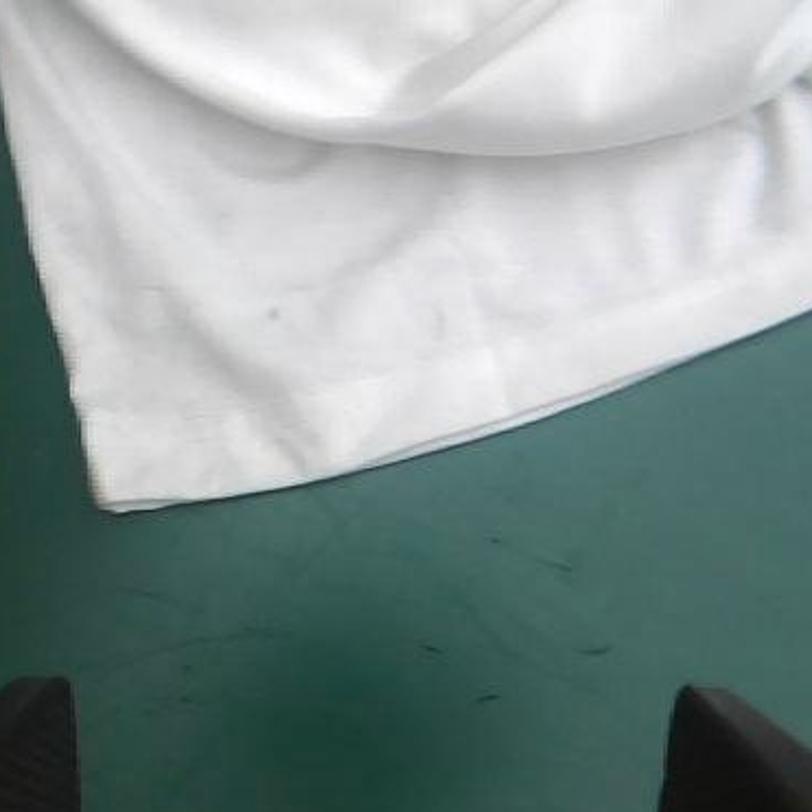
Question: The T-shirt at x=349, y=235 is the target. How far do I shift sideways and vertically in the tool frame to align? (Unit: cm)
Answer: The sideways and vertical offset from the gripper's axis to the T-shirt at x=349, y=235 is 0.5 centimetres left and 3.0 centimetres up.

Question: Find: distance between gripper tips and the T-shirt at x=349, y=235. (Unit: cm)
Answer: The gap between the jaw tips and the T-shirt is about 19.8 centimetres.

